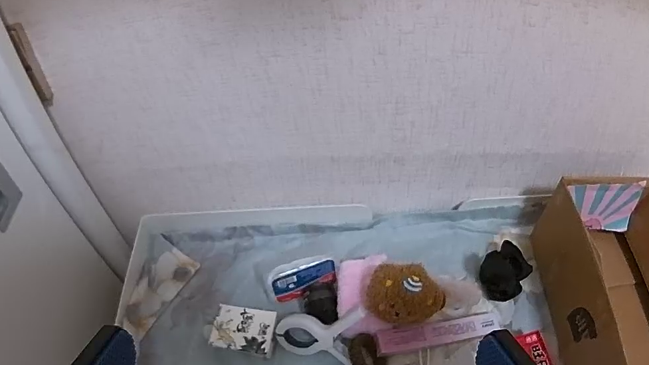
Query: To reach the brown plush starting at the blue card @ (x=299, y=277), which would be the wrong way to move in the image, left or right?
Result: left
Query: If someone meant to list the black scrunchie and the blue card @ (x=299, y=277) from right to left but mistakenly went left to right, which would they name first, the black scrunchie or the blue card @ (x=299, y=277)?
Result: the blue card
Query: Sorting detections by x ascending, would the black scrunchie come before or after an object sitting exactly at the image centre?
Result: after
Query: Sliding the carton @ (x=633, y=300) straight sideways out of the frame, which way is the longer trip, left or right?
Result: left
